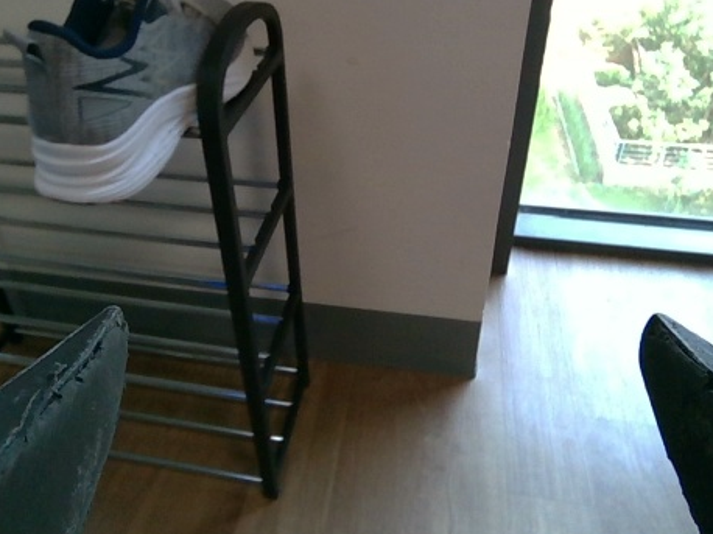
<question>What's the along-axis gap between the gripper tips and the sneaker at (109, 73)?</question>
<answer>31.1 cm</answer>
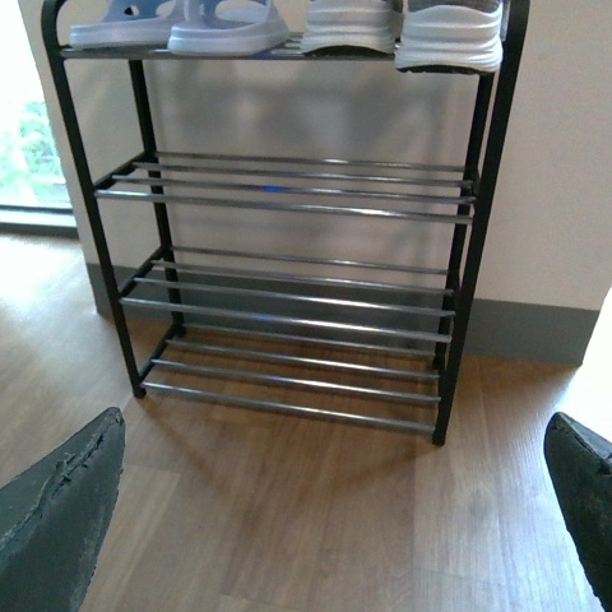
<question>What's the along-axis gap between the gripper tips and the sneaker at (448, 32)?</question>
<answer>41.8 cm</answer>
